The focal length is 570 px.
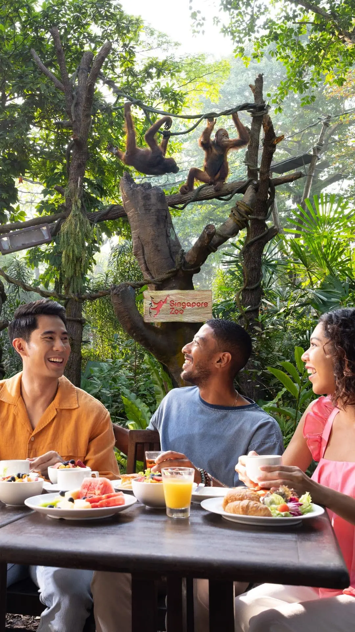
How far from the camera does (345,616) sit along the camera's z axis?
4.87ft

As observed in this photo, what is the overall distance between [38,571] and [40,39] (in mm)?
6608

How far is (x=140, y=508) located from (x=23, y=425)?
91cm

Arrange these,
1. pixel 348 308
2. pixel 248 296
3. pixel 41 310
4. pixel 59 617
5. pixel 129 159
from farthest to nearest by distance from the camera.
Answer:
pixel 129 159 > pixel 248 296 > pixel 41 310 > pixel 348 308 > pixel 59 617

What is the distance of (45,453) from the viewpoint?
85.2 inches

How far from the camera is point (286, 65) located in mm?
8906

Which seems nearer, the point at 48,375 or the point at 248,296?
the point at 48,375

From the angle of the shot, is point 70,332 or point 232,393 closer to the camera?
point 232,393

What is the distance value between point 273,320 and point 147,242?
4.86 feet

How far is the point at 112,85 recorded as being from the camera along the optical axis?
5.77 metres

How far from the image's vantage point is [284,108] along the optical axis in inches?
1110

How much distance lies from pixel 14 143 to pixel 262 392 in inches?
167

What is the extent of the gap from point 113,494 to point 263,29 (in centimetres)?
950

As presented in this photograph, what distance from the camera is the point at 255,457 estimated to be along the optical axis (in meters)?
1.54

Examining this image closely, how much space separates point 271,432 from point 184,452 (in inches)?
15.6

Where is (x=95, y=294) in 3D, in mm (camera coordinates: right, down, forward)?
(-666, -177, 4590)

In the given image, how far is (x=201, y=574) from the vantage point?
3.51 ft

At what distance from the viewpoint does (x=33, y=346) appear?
2.44 m

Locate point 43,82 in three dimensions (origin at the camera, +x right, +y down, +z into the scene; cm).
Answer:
(-158, -277, 672)

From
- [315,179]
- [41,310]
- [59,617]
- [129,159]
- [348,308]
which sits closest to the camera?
[59,617]

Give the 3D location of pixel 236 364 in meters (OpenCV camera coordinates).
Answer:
(0.28, 0.23, 2.63)

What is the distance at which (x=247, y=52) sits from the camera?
3244cm

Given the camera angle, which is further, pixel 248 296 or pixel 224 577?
pixel 248 296
